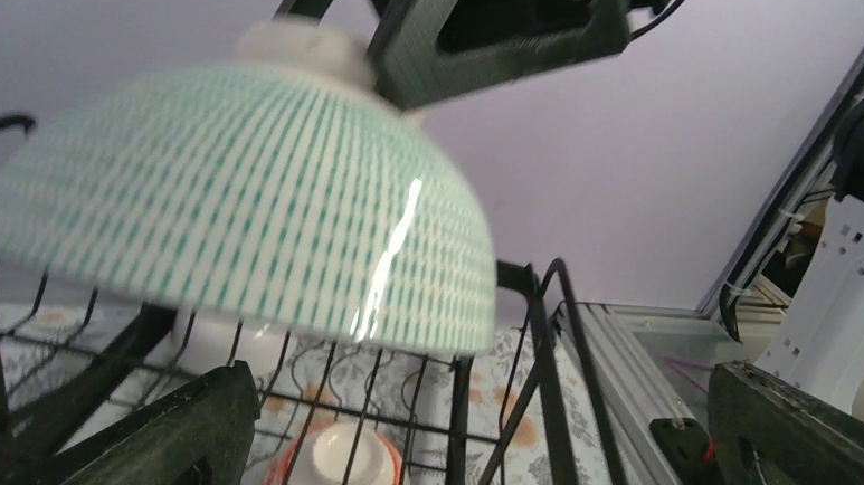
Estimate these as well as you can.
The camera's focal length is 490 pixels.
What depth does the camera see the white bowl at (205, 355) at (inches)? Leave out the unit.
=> 15.9
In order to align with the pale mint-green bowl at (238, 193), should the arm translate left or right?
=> left
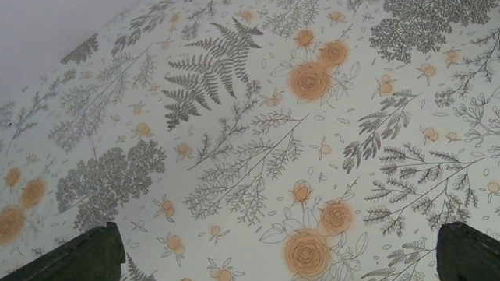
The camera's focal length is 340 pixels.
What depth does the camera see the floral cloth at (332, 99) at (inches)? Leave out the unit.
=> 13.7
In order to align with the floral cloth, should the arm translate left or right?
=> right
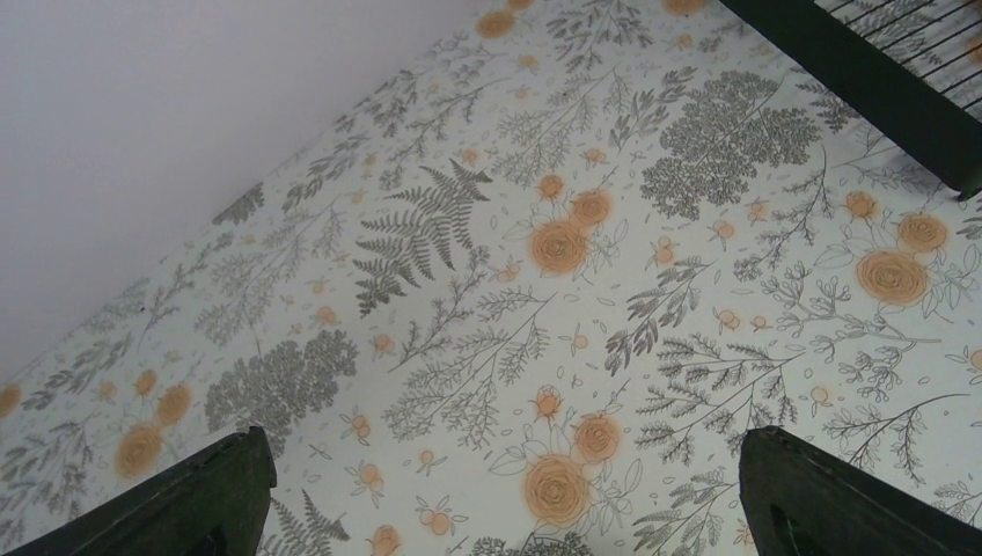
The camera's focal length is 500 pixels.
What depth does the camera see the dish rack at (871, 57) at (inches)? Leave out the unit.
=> 12.8
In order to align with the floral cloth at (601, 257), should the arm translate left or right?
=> right
